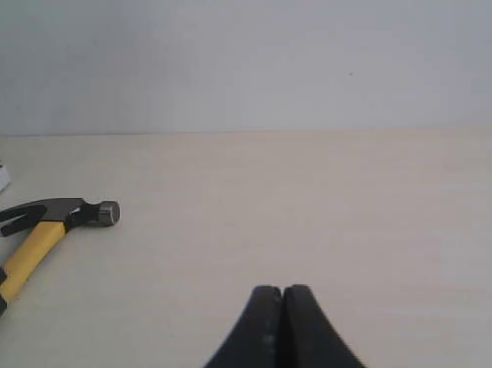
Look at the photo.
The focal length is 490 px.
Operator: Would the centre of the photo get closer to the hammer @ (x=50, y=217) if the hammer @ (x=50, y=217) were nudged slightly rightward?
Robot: yes
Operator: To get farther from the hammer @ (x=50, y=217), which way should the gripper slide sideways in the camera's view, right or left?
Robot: right
